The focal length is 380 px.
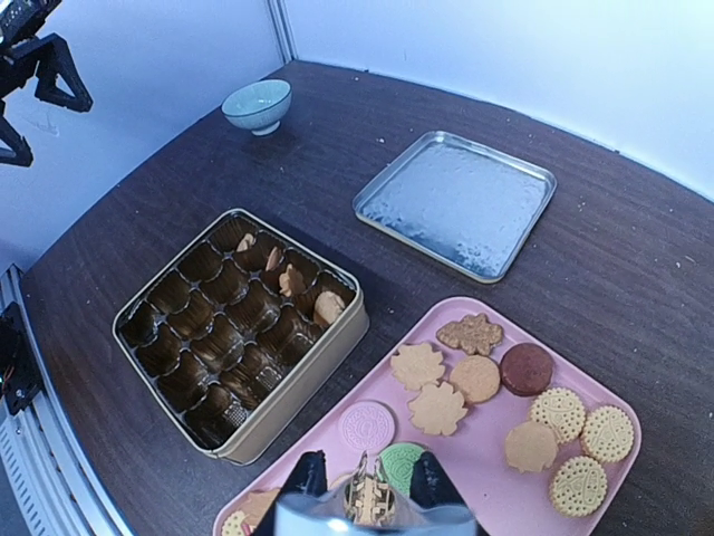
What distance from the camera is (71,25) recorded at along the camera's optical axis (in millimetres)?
392

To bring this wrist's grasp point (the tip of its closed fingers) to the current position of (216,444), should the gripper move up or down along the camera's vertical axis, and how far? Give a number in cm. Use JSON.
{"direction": "down", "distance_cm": 7.9}

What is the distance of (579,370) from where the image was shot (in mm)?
269

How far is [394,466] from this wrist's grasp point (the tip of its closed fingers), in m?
0.19

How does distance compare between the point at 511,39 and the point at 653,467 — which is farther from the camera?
the point at 511,39

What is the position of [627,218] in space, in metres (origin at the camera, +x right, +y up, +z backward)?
(0.314, 0.056, -0.371)

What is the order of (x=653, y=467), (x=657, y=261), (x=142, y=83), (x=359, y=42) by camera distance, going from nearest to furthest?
1. (x=653, y=467)
2. (x=657, y=261)
3. (x=142, y=83)
4. (x=359, y=42)

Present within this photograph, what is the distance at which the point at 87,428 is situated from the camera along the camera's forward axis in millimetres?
299

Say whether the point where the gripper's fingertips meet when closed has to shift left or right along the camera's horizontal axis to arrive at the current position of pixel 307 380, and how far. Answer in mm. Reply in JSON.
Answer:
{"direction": "left", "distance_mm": 45}

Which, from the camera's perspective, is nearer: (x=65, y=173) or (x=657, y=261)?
(x=657, y=261)

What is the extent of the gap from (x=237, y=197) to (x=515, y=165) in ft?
1.18

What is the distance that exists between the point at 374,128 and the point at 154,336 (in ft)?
1.31

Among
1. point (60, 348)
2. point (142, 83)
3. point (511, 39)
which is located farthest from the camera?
point (142, 83)

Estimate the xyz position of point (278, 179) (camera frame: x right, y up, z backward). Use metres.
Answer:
(-0.111, 0.114, -0.483)

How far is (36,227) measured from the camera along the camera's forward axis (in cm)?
48.5

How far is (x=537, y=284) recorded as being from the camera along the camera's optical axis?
340 millimetres

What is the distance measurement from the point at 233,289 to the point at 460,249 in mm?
224

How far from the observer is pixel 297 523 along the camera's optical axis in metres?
0.06

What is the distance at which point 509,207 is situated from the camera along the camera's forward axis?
15.56 inches

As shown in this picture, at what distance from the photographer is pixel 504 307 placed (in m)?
0.33

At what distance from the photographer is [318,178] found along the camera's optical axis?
472 mm

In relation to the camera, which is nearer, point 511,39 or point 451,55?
point 511,39

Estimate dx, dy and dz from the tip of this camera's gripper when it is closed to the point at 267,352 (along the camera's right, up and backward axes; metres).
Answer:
(-0.078, -0.015, -0.199)

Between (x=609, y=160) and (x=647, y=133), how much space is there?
80mm

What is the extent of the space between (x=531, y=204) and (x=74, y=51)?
0.71m

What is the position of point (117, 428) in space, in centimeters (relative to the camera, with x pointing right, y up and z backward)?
(-24.4, -16.2, -29.9)

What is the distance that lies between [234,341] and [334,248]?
0.15m
